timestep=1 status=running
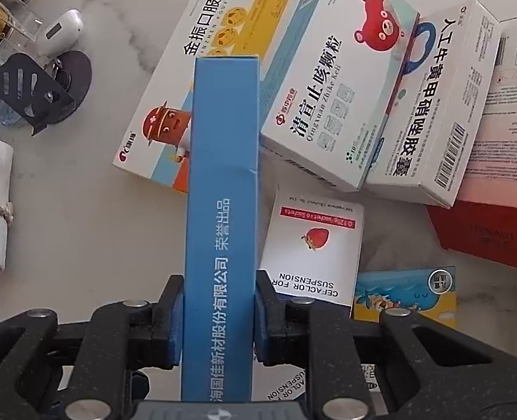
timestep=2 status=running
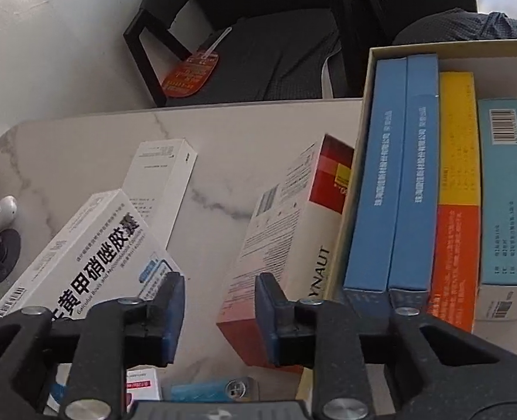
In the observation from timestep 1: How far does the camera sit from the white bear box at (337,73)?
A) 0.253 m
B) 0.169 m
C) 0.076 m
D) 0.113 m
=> A
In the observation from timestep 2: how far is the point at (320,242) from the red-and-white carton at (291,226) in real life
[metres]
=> 0.026 m.
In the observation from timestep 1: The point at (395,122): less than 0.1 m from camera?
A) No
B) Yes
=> A
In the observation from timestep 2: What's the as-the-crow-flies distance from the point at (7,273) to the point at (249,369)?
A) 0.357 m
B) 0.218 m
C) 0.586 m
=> A
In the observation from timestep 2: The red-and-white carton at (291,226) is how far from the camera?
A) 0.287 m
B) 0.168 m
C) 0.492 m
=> A
